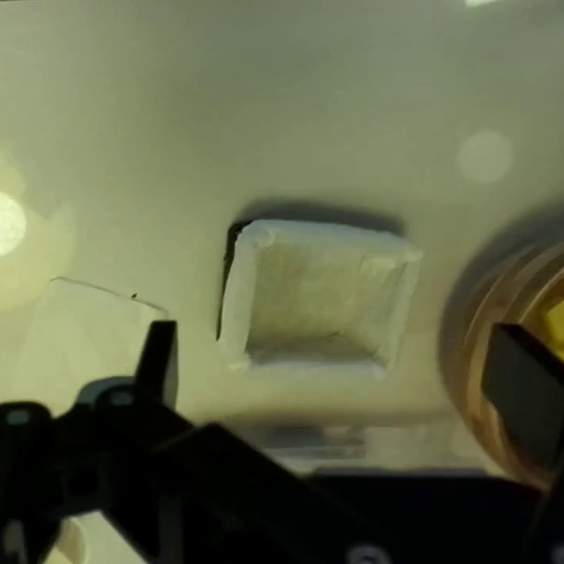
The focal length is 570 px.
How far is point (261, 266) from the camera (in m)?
0.594
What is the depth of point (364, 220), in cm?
62.6
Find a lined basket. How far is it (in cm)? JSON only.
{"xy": [320, 301], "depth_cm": 62.8}
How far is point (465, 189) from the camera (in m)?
0.651
